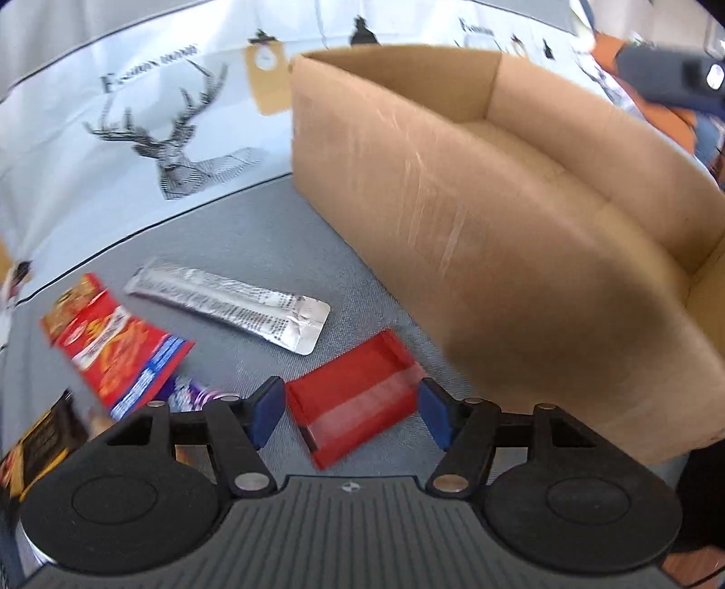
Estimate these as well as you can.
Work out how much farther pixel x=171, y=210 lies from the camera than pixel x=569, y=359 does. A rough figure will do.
0.17 m.
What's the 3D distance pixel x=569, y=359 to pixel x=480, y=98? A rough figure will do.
0.36 m.
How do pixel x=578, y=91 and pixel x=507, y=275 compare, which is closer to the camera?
Pixel x=507, y=275.
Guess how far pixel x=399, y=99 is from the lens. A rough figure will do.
0.14 m.
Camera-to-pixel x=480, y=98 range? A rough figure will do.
0.34 m.
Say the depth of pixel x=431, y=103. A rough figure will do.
0.31 m.
